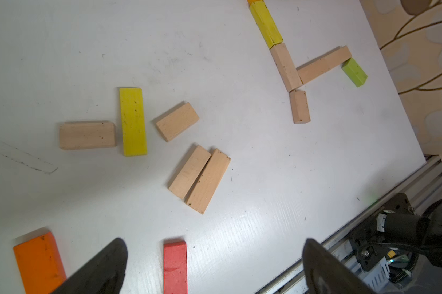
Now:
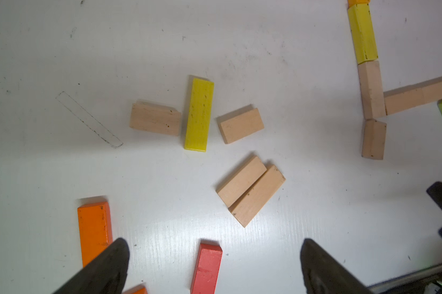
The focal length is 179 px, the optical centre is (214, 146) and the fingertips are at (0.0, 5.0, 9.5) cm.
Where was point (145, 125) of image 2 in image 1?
[77, 142]
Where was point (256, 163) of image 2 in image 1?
[199, 152]
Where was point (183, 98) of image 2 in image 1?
[114, 110]
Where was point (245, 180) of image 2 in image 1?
[193, 170]
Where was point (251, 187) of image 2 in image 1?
[200, 174]
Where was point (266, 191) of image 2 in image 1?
[215, 174]
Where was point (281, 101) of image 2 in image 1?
[211, 92]
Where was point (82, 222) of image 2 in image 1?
[21, 260]
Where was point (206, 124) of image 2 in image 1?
[142, 127]
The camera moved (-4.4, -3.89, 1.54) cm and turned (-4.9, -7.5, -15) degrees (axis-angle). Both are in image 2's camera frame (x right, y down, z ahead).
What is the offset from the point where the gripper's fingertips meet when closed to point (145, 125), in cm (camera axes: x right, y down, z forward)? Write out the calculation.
Same point in image 1: (77, 142)
Lens distortion: small
Corrected for the turn = (77, 142) rotated by (4.9, 7.5, 15) degrees = (116, 98)
Parallax in x = 116 − 145 = -29 px
Pixels from centre = 116 − 214 = -98 px
Depth = (focal length × move right − pixels from centre × move ahead) / parallax = (179 × (-4.4) − (-98) × 1.54) / (-29) = (-787.6 − (-150.92)) / (-29) = -636.68 / (-29) = 22.0 cm
Right of the camera = (x − centre x) × depth / focal length = (145 − 214) × 22.0 / 179 = -8.5 cm
Down from the camera = (y − centre y) × depth / focal length = (125 − 146) × 22.0 / 179 = -2.6 cm
From the fingertips = (right, down, depth) − fingertips = (-8.5, -2.6, 22.0) − (0.0, 5.0, 9.5) = (-8.5, -7.6, 12.5) cm
Would closing now pinch that exact spot? no
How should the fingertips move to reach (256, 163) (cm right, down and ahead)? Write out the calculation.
Same point in image 1: (199, 152)
Lens distortion: small
Corrected for the turn = (199, 152) rotated by (4.9, 7.5, 15) degrees = (223, 136)
Parallax in x = 223 − 256 = -33 px
Pixels from centre = 223 − 214 = 9 px
Depth = (focal length × move right − pixels from centre × move ahead) / parallax = (179 × (-4.4) − 9 × 1.54) / (-33) = (-787.6 − 13.86) / (-33) = -801.46 / (-33) = 24.3 cm
Right of the camera ≈ 5.7 cm
Down from the camera ≈ 2.1 cm
From the fingertips = (right, down, depth) − fingertips = (5.7, 2.1, 24.3) − (0.0, 5.0, 9.5) = (5.7, -2.9, 14.8) cm
Would closing now pinch that exact spot? no
